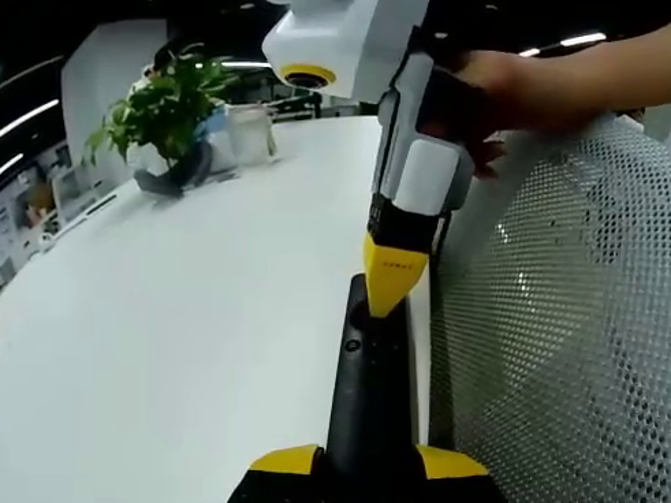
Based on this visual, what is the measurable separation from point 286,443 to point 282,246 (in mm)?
192

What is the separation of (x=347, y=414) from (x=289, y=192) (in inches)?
13.86

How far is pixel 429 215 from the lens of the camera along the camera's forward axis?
4.34 inches

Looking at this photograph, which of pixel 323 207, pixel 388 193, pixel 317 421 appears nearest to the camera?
pixel 388 193

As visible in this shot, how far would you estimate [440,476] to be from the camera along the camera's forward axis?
6.5 cm

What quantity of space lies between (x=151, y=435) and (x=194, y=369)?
56 millimetres

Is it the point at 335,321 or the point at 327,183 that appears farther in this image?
the point at 327,183

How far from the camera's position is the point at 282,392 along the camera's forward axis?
5.79 inches

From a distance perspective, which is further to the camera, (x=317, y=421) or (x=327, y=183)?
(x=327, y=183)

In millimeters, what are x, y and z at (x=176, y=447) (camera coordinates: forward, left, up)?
(118, 96, -104)

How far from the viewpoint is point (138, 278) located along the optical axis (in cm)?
27.5

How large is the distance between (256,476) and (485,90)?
17.7cm

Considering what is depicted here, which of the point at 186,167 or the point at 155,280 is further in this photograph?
the point at 186,167

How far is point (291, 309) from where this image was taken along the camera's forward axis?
0.205 metres

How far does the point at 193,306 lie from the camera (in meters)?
0.222

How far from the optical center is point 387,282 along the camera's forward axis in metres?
0.135

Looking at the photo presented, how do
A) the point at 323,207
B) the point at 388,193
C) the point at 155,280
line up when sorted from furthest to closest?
the point at 323,207 > the point at 155,280 > the point at 388,193

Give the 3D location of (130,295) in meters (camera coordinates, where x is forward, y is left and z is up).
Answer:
(0.250, 0.221, -0.035)

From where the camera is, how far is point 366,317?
158 millimetres

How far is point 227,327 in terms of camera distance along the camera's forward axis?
19.6 centimetres

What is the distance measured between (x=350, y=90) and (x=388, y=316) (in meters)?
0.125

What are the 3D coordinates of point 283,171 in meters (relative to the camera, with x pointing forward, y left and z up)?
(0.516, 0.097, 0.149)

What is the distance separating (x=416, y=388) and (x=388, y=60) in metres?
0.155
